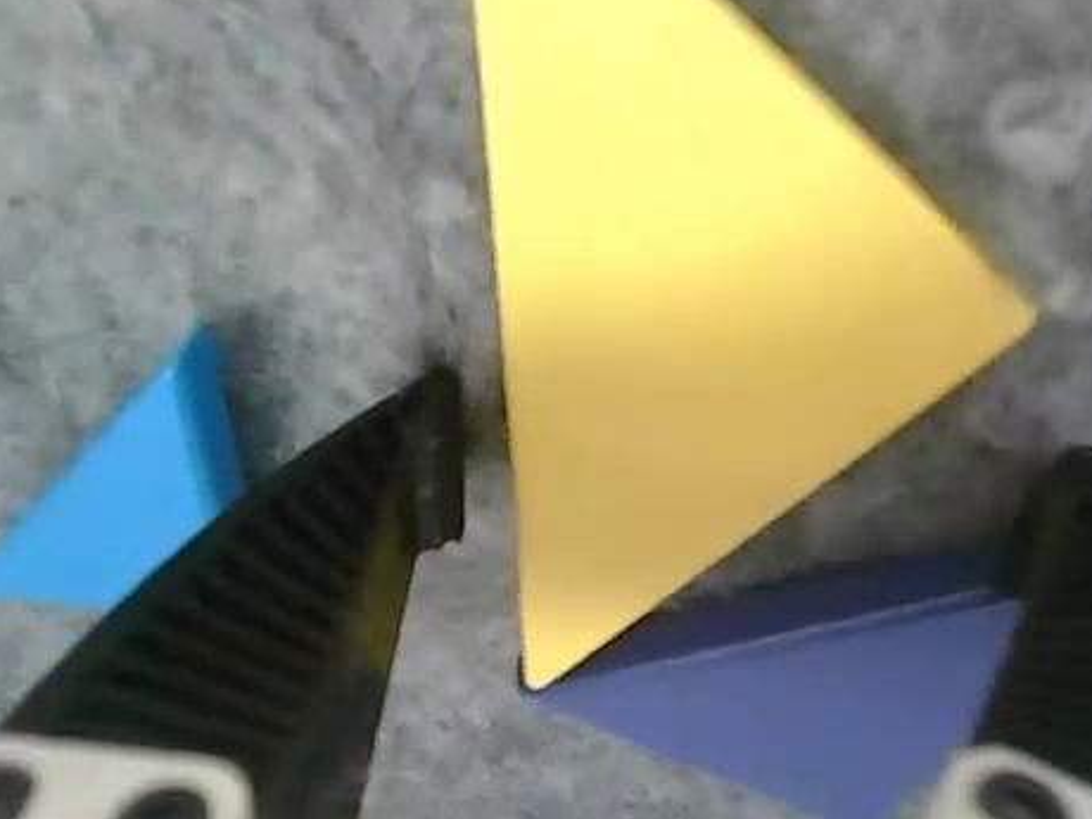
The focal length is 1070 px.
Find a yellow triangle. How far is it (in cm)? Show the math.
Location: (739, 297)
Edge pixels: (495, 225), (918, 191)
Span in the image = √((918 - 495)² + (225 - 191)²) = 424 px
Real span ≈ 3.7 cm
Distance = focal length · real span / span in the image = 1070 · 3.7 / 424 = 9.3 cm
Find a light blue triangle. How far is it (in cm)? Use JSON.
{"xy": [157, 475], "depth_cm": 11.2}
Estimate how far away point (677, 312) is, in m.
0.10
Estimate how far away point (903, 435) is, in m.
0.11
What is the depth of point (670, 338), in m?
0.10
